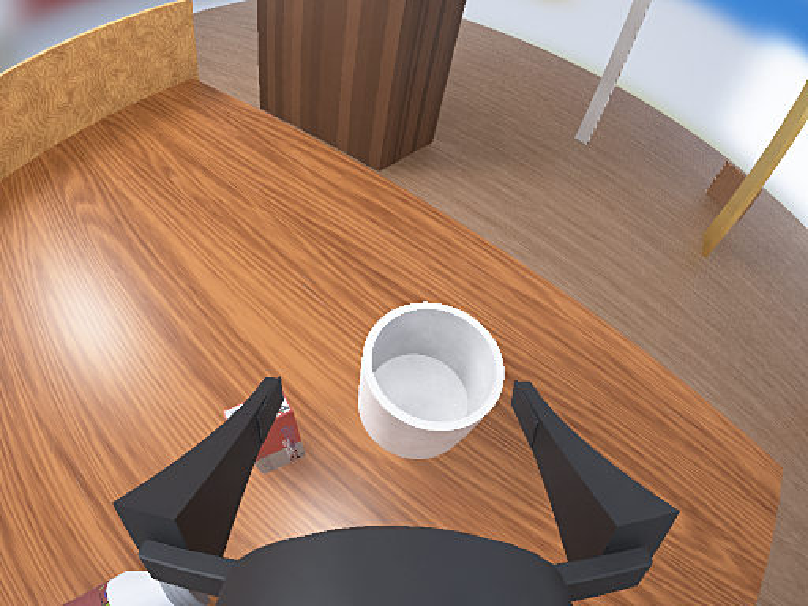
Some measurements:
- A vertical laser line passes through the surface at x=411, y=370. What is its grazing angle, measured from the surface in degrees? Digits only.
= 90
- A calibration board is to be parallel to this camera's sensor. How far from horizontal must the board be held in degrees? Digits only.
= 38
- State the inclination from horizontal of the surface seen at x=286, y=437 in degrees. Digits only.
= 90
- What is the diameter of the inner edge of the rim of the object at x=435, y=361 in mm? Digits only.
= 71
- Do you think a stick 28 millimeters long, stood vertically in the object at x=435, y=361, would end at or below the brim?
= Yes
